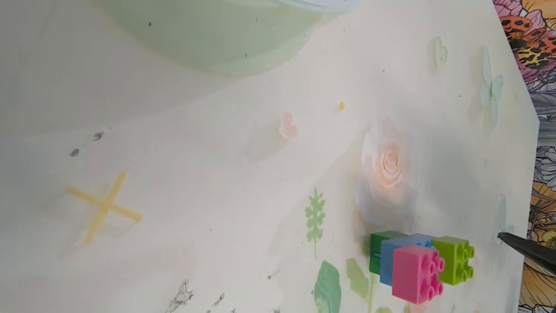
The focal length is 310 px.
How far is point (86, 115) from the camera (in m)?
0.133
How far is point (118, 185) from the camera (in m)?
0.141
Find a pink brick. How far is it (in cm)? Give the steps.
Location: (418, 263)
Opposite edges: (393, 274), (437, 275)
Span in the image = √((437 - 393)² + (275 - 274)²) = 44 px
Real span ≈ 3.3 cm
Distance = focal length · real span / span in the image = 310 · 3.3 / 44 = 23.2 cm
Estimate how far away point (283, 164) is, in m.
0.205
